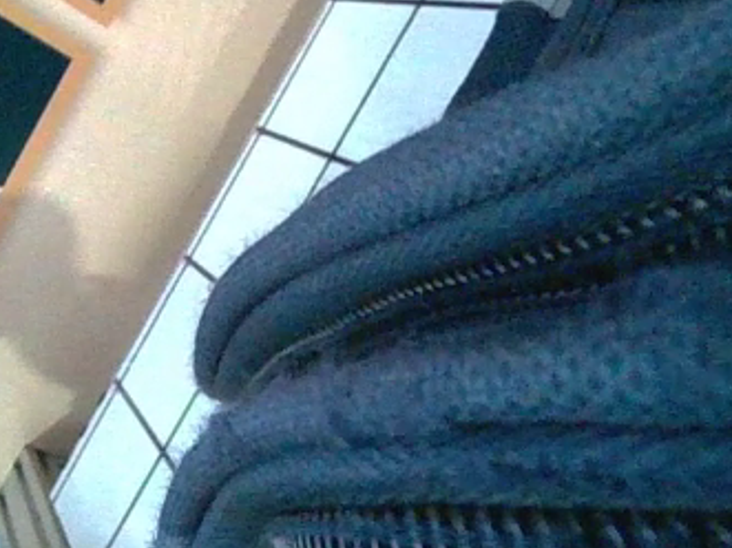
nearer the camera, the bag at pixel (626, 443) or point (25, 363) - the bag at pixel (626, 443)
point (485, 398) depth from viewpoint - 67 millimetres
depth of point (63, 343) - 659 millimetres
point (56, 485) depth from viewpoint - 598 millimetres
distance camera to point (60, 465) - 660 millimetres
point (483, 438) camera depth - 67 millimetres
